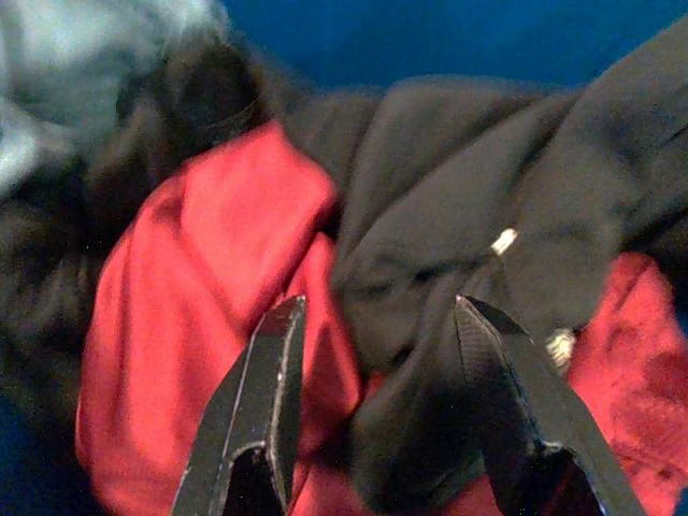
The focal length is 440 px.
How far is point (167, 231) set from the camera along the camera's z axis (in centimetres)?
14.4

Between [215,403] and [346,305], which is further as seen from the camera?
[346,305]

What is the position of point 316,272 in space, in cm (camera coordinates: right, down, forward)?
(-0.9, 0.6, 14.1)

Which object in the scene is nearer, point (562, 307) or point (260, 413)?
point (260, 413)

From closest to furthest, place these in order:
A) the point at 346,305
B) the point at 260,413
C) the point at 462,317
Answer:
the point at 260,413 → the point at 462,317 → the point at 346,305

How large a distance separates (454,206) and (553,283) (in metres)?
0.036

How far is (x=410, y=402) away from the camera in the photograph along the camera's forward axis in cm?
11.1

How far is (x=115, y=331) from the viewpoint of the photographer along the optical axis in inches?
5.26

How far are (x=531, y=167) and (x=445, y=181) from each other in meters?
0.028

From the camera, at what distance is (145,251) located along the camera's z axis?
14.0cm

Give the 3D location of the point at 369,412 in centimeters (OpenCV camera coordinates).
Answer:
(0.7, 4.1, 11.5)

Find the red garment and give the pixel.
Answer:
(205,280)

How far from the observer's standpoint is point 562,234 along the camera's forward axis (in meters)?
0.127

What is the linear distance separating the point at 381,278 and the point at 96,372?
0.300 ft

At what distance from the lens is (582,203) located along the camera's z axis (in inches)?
4.94

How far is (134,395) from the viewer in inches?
4.94

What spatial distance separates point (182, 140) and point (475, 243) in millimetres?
115

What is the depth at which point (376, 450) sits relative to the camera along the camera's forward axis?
11.1 cm
